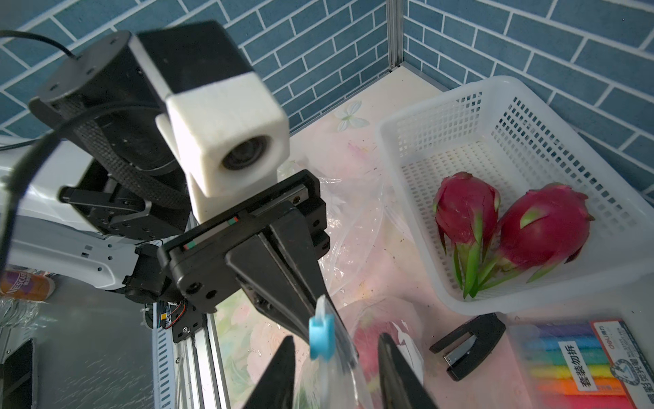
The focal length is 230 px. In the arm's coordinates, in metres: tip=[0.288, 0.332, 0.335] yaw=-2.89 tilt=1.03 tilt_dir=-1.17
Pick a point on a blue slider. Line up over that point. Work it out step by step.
Blue slider: pixel (322, 334)
Where the gripper would land: (331, 343)
Gap right in the image ≈ -0.002 m
Gap up in the image ≈ 0.003 m
Image right, in the arm's axes = (cos(yaw), sin(yaw)) = (cos(-2.89), sin(-2.89)) = (-0.969, -0.249)
Image up, in the arm's axes = (-sin(yaw), cos(yaw)) = (0.249, -0.969)
Move = gap right * image right + gap up * image up = -0.002 * (-0.969, -0.249) + 0.003 * (0.249, -0.969) = (0.003, -0.002) m
Goal = tip + move = (0.288, 0.332) + (0.003, -0.002) = (0.291, 0.330) m
Distance to move = sqrt(0.003^2 + (-0.002)^2) = 0.004 m
Lined up to begin with (within 0.02 m)? 0.004 < 0.02, so yes
